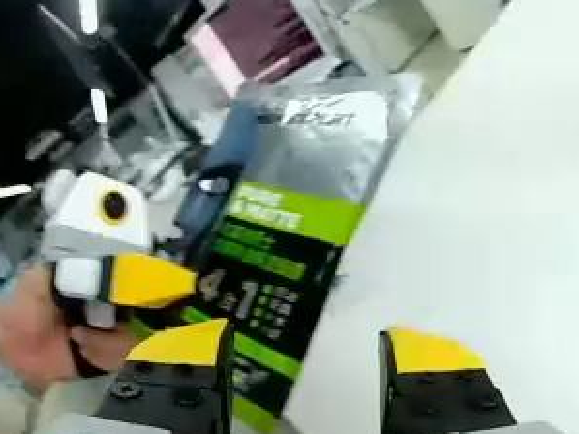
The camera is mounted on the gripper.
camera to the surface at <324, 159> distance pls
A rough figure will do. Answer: 16 cm.
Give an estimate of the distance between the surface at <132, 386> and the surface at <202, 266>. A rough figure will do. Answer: 11 cm.
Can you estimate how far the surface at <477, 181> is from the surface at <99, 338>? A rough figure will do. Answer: 37 cm.
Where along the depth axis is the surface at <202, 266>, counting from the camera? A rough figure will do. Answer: 19 cm.
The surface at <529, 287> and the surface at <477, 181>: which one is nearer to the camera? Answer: The surface at <529, 287>.
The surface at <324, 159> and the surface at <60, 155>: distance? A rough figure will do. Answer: 561 cm.
